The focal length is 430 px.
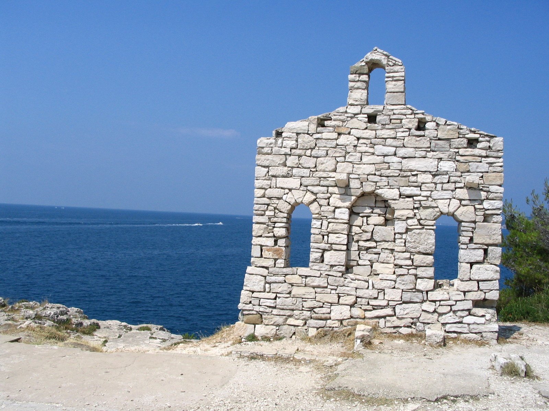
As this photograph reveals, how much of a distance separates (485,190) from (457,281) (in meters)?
1.90

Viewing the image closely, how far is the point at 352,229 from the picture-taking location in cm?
890

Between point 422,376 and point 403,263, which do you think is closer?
point 422,376

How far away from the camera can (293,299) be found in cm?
878

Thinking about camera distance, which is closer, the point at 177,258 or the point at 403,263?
the point at 403,263

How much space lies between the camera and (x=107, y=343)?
10211 mm

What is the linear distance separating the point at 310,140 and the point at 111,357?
18.4 feet

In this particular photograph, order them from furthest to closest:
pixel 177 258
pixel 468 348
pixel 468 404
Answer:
pixel 177 258 → pixel 468 348 → pixel 468 404

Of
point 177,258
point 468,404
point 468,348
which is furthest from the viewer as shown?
point 177,258

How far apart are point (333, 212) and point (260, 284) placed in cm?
213

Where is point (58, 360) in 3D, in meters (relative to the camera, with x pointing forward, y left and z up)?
(7.48, 3.78, -2.71)

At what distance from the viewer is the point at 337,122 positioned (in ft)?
28.9

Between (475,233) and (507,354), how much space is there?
227 centimetres

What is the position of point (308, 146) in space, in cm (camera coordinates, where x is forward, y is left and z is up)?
(883, -70, 123)

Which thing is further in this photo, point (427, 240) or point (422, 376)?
point (427, 240)

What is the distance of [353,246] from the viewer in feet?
29.1

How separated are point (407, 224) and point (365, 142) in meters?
1.85

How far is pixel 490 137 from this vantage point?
27.8 ft

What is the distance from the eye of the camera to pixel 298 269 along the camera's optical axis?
29.0 feet

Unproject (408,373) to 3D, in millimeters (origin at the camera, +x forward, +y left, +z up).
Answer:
(6762, -2122, -2659)

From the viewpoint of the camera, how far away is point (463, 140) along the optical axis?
27.9 feet

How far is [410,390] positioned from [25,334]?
8.05 meters

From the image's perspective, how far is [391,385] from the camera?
20.7 ft
